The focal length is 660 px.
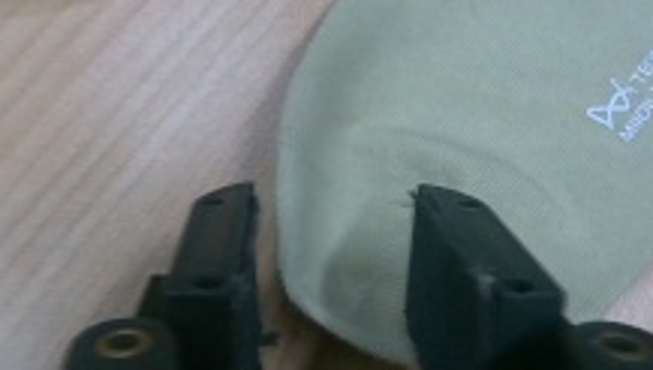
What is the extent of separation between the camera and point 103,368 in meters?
0.064

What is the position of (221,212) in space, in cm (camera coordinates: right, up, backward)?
(-1.5, -0.4, -9.1)

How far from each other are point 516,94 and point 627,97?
0.023 meters

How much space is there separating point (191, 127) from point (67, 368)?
0.229 ft

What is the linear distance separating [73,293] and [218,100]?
0.046 metres

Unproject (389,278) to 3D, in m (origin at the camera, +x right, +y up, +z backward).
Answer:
(0.009, -0.014, -0.101)

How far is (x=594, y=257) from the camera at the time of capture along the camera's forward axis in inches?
4.74

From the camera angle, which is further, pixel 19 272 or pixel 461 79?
pixel 461 79

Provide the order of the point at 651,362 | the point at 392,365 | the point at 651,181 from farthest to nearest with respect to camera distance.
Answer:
the point at 651,181, the point at 392,365, the point at 651,362

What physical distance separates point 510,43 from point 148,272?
88 millimetres

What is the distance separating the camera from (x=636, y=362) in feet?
0.222

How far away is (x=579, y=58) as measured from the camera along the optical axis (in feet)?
0.468

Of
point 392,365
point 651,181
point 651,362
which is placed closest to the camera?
point 651,362

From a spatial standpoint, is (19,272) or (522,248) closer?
(522,248)

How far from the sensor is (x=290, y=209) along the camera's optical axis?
10.0 cm

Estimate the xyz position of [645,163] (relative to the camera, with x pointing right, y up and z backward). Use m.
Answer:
(0.061, 0.004, -0.131)

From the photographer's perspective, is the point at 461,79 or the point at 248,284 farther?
the point at 461,79

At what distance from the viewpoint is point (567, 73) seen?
0.141m

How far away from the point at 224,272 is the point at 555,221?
0.072 metres

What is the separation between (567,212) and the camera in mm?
124

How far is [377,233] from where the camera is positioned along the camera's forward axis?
0.339 feet

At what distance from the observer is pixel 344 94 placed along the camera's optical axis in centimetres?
11.5

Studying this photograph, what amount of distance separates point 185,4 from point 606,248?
9.6 centimetres
